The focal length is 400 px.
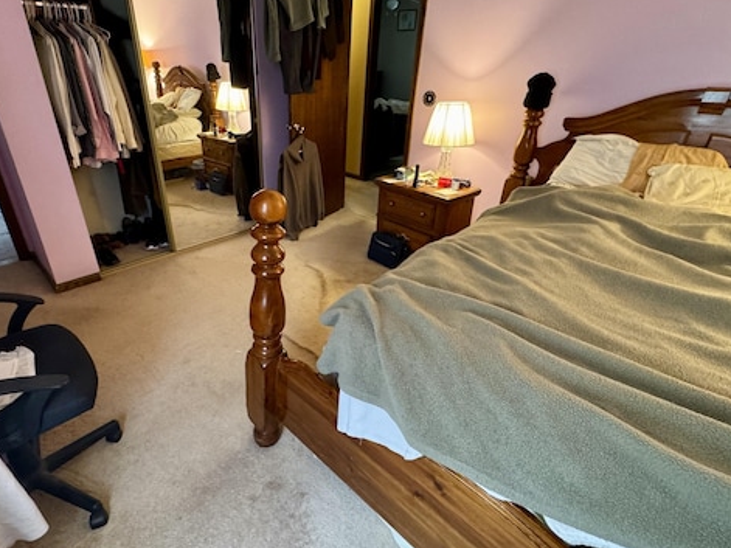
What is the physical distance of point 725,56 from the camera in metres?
2.06

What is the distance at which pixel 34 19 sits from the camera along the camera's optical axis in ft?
6.58

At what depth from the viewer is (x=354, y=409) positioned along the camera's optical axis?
1024mm

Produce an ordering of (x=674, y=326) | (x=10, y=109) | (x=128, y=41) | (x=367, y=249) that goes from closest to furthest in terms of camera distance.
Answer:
1. (x=674, y=326)
2. (x=10, y=109)
3. (x=128, y=41)
4. (x=367, y=249)

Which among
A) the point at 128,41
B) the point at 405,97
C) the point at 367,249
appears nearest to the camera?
the point at 128,41

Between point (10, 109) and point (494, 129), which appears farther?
point (494, 129)

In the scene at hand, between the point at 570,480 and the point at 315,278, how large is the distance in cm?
207

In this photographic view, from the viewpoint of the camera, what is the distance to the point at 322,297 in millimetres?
2454

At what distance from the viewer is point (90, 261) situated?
2382 millimetres

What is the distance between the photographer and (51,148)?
2.03 metres

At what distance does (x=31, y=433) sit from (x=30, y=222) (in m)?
1.97

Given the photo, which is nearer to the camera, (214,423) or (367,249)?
(214,423)

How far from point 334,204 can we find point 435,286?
8.87 feet

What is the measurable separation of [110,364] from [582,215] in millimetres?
2215

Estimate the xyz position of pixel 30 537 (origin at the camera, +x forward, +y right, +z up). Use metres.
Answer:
(0.95, -0.89, -0.70)

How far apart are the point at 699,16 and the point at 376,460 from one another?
97.1 inches

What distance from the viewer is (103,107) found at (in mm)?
2273

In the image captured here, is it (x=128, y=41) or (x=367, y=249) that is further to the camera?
(x=367, y=249)

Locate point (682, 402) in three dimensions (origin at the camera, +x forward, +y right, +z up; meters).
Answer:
(0.85, 0.59, -0.25)

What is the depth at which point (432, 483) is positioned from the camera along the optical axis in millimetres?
947

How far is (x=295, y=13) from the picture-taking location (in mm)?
2657

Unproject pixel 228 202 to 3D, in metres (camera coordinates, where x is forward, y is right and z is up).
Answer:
(3.42, -1.24, 0.64)

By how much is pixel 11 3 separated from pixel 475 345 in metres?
2.58
